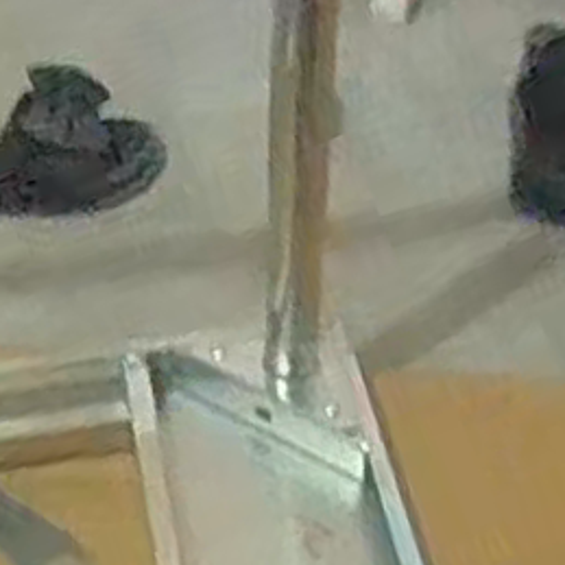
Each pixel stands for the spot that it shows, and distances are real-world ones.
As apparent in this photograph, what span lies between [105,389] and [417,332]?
257 mm

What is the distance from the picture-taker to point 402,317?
40.94 inches

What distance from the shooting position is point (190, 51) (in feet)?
4.636

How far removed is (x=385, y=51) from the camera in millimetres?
1306

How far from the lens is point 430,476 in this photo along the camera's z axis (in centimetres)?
92.4

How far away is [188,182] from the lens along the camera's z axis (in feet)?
4.828

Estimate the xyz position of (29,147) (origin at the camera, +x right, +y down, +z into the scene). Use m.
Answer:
(-0.211, -0.113, 1.118)

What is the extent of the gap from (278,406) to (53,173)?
1.019 feet

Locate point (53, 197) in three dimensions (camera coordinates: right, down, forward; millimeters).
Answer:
(-190, -71, 1113)

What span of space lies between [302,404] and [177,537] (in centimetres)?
13.7

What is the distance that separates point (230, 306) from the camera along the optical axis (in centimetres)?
108.5

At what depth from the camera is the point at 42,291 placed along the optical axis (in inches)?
40.94

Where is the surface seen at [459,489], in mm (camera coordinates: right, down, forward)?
(120, 142, 920)

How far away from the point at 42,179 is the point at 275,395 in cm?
30.8

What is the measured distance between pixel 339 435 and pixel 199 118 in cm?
59.8

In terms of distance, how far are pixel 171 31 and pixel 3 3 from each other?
20.4cm

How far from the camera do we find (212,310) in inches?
42.52

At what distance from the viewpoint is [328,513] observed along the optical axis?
92.1cm
